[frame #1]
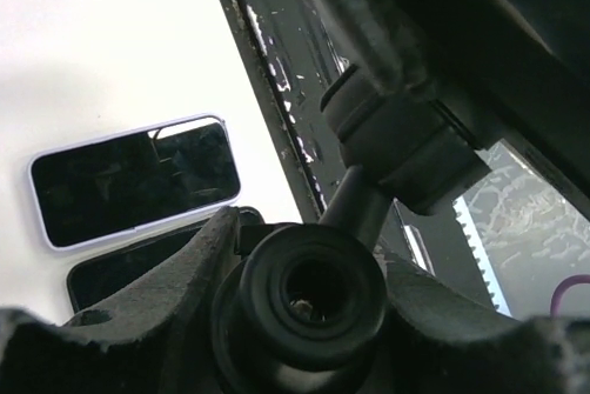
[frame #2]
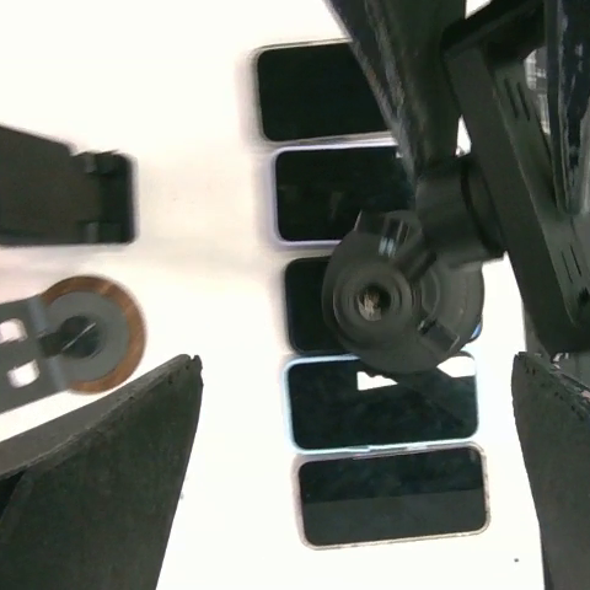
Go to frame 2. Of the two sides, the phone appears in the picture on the right.
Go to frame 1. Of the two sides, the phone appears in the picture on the left.
